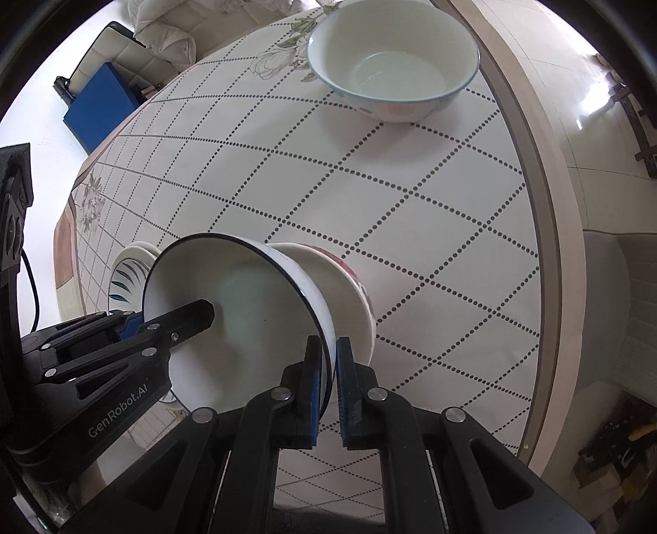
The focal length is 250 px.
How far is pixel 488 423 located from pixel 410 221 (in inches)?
7.98

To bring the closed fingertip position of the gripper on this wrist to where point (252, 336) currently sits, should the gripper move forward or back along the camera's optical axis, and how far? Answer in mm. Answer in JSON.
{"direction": "forward", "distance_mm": 29}

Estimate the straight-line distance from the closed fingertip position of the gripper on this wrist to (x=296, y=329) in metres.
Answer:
0.030

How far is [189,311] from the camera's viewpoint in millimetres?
128

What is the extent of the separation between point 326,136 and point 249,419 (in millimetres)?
205

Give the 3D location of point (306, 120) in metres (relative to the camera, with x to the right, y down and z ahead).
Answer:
(-0.017, -0.139, 0.192)

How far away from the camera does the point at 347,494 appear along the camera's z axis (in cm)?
23.4

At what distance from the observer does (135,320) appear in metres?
0.120

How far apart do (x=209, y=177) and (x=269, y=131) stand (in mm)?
80

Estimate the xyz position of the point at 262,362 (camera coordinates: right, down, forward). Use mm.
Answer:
(-42, 55, 157)

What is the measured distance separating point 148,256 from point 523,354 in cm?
36.4

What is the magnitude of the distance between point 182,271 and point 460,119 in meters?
0.227

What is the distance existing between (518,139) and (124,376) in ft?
0.956

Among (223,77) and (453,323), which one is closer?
(453,323)

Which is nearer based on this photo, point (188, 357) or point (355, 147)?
point (188, 357)

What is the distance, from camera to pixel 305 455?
0.788 feet

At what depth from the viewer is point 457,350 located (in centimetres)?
18.0

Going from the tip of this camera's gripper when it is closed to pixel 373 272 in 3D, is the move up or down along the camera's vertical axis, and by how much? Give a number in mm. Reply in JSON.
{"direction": "up", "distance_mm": 42}

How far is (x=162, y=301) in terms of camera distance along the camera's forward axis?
123 mm

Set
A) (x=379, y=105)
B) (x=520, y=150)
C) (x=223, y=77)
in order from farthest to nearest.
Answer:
(x=223, y=77) > (x=520, y=150) > (x=379, y=105)

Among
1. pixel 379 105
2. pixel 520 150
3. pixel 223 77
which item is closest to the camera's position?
pixel 379 105

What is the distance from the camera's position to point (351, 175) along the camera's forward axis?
18.8cm

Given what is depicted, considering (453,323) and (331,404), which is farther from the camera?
(331,404)

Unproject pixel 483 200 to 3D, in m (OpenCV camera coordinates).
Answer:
(0.119, -0.060, 0.160)

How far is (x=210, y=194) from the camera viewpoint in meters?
0.230

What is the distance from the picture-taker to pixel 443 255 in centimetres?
17.5

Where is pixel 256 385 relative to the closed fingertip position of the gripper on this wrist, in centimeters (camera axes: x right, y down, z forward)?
(-4.7, 3.4, 2.3)
